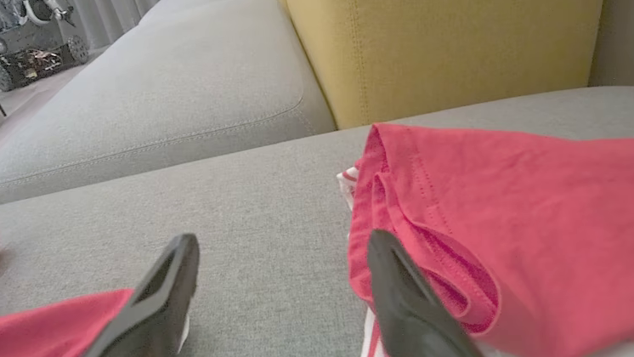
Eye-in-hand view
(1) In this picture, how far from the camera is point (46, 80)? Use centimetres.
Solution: 280.1 centimetres
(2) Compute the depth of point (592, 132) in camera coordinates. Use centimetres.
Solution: 33.6 centimetres
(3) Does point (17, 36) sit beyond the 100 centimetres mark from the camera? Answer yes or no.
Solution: yes
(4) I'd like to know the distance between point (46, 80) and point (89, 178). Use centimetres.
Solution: 281.3 centimetres
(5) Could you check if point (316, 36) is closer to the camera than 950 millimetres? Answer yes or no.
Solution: yes
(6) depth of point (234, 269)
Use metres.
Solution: 0.237 metres
